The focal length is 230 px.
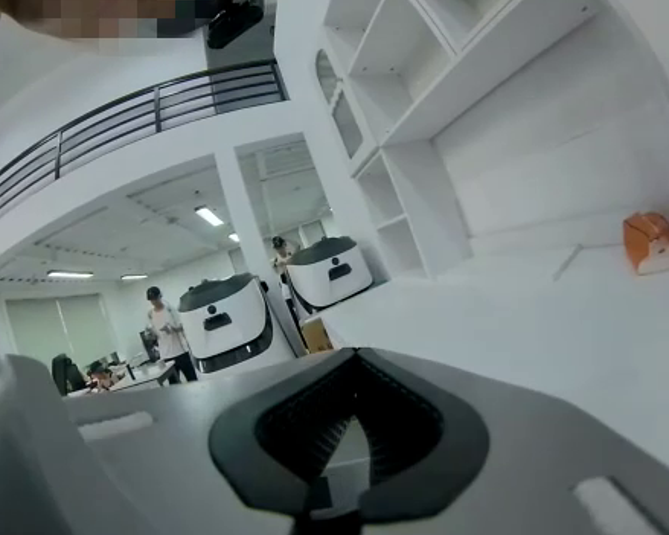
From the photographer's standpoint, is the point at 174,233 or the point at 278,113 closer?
the point at 278,113

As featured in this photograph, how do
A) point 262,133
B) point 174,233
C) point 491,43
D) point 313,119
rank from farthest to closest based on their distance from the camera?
point 174,233, point 262,133, point 313,119, point 491,43

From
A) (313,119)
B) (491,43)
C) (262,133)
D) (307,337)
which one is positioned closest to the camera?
(491,43)

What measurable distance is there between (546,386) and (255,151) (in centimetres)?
274.1

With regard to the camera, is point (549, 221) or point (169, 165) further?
point (169, 165)

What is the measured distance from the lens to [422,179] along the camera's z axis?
72.3 centimetres

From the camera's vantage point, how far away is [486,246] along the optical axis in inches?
27.29

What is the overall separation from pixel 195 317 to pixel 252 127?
1.889m

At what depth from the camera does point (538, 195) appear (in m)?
0.467

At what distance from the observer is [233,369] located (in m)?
1.258

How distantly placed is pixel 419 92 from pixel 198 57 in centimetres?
326.5

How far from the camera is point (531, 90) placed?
0.351m

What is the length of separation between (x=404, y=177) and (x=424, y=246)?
0.789 feet

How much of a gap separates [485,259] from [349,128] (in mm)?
718

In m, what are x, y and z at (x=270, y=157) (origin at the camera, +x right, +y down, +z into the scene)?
(-0.846, -1.378, 2.737)

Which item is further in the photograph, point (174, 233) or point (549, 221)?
point (174, 233)

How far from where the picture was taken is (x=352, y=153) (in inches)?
34.76

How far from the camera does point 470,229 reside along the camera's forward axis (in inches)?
29.80

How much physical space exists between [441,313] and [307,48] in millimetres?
2009

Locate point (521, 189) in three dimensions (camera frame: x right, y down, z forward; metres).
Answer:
(0.530, -0.211, 0.508)

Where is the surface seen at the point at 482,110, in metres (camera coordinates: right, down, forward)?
(0.432, -0.460, 0.506)

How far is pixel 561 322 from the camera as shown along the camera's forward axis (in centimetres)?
25.1

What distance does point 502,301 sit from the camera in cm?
40.3
